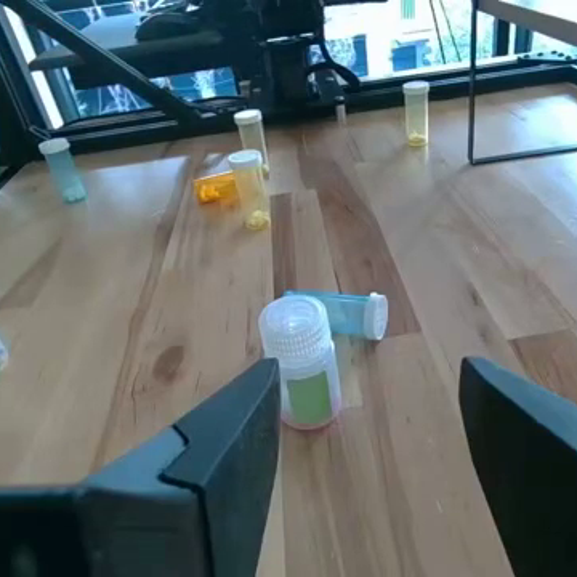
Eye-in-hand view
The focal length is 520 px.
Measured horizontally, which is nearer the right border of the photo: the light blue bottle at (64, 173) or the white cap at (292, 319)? the white cap
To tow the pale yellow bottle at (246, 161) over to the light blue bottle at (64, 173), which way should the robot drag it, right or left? left
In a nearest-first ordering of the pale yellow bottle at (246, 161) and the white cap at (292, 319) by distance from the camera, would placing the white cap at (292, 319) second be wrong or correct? wrong
